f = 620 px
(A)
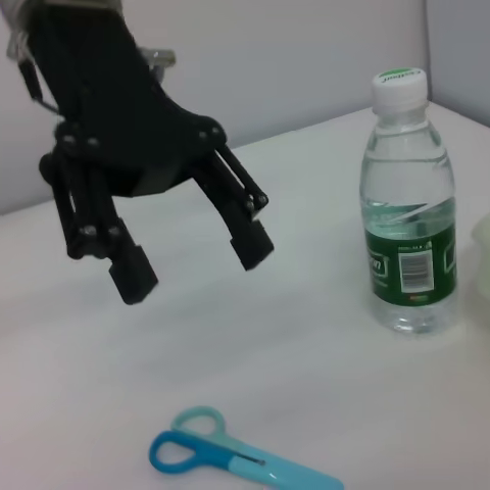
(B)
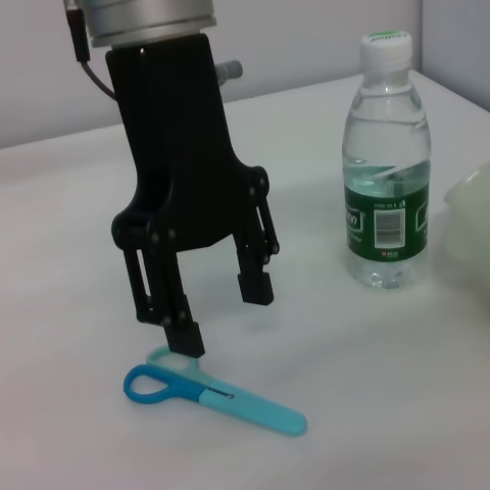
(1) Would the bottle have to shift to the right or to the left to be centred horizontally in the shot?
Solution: left
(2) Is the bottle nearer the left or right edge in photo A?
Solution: right
